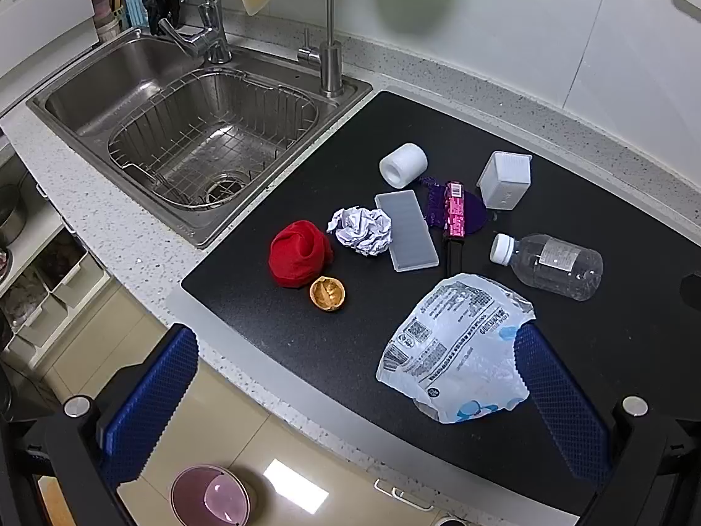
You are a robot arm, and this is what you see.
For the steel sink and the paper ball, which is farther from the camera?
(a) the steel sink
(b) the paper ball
a

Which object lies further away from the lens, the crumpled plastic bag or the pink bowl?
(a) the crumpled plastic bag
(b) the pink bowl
b

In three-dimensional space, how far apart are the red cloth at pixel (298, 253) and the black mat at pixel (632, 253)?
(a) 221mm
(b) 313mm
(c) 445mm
c

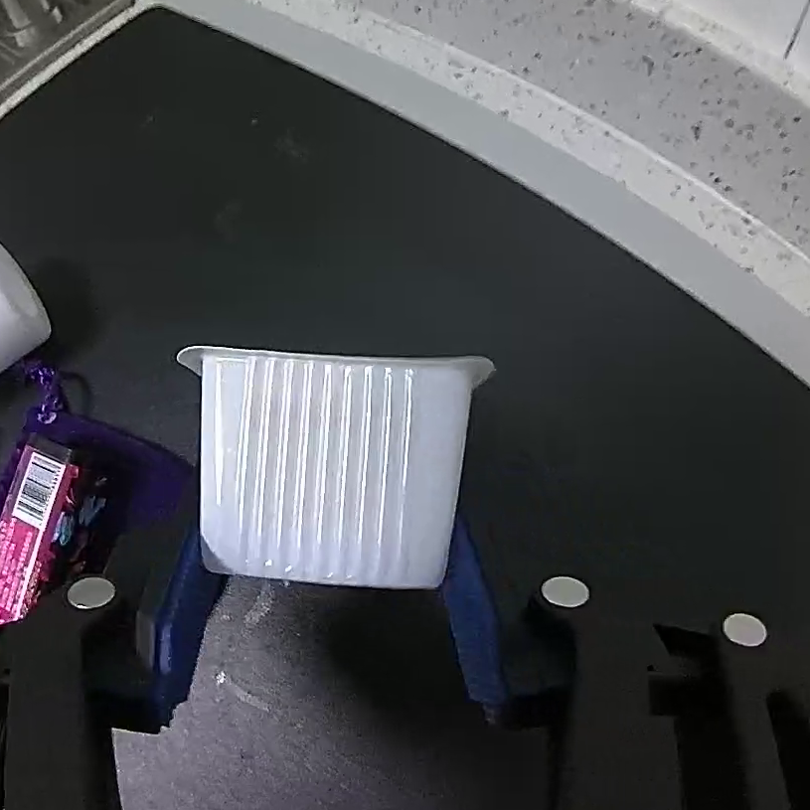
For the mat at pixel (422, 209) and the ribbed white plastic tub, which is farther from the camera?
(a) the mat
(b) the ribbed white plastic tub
a

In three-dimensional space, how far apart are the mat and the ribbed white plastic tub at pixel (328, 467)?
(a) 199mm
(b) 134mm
b

